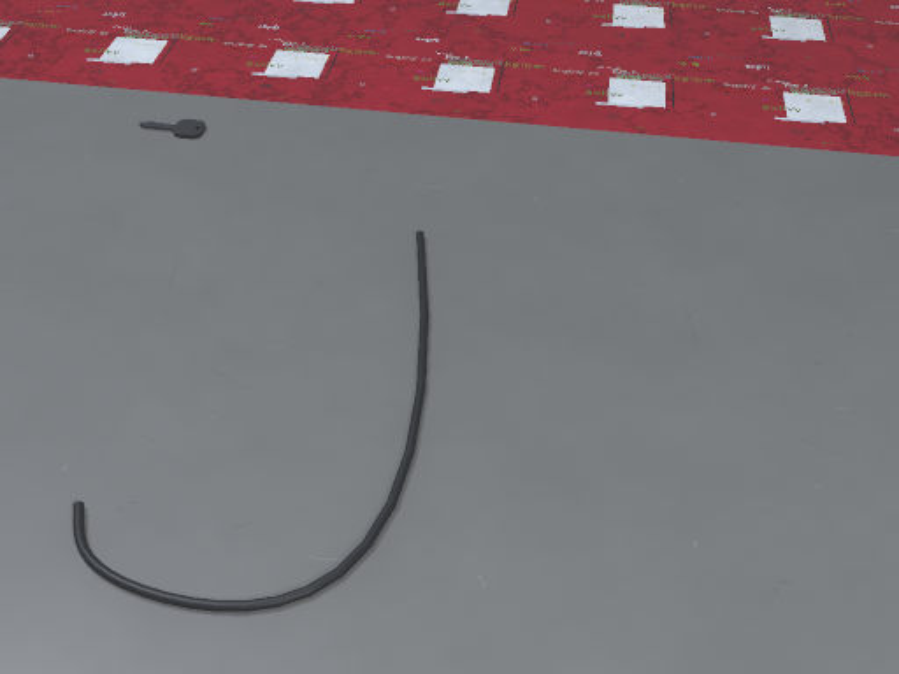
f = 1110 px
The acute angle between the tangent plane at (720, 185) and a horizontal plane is 0 degrees.
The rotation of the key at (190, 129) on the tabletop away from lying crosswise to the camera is 9 degrees.
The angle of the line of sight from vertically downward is 48 degrees.
